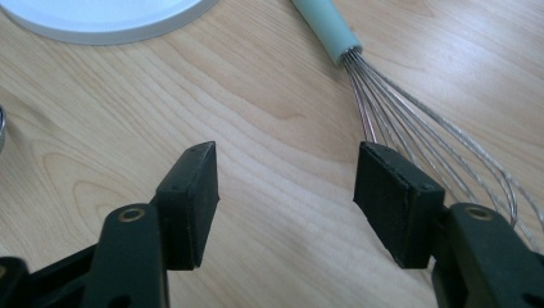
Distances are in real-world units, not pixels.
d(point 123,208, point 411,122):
17.8 centimetres
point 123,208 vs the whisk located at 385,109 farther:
The whisk located at 385,109
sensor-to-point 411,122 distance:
18.6 centimetres
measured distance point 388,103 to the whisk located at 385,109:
0.5 centimetres
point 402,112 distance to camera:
18.6 centimetres
